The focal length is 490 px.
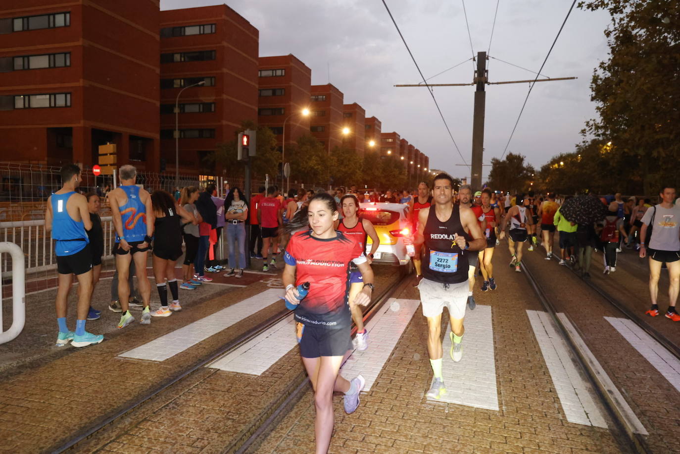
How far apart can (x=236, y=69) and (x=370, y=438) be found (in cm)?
5900

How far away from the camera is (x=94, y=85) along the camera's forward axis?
39.4 metres

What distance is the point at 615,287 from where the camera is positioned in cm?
1034

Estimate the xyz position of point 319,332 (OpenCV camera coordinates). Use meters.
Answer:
(-0.13, 0.69, 3.23)

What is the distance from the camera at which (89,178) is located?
2562 centimetres

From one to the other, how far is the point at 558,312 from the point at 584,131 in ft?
69.4

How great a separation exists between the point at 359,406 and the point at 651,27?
53.2ft

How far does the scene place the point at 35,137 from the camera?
136ft

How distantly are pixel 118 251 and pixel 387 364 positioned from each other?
3790 mm

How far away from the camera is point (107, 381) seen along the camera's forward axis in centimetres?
464

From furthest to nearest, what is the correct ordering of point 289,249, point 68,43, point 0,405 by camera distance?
1. point 68,43
2. point 0,405
3. point 289,249

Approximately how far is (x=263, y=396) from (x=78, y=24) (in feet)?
139

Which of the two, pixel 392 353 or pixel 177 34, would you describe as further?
pixel 177 34

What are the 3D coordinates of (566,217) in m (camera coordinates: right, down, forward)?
(5.25, -0.21, 11.45)

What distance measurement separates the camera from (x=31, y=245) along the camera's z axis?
10211 millimetres

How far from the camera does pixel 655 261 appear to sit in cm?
757

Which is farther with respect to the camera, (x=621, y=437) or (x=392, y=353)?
(x=392, y=353)

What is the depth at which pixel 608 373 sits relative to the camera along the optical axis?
510 centimetres

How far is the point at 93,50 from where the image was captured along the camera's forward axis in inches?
1543

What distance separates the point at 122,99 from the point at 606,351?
146 feet

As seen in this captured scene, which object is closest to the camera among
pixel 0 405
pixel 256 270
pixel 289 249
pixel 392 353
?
pixel 289 249

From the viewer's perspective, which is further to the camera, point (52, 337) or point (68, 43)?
point (68, 43)

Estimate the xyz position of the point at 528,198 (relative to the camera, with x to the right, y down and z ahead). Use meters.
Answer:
(5.62, -0.85, 14.77)
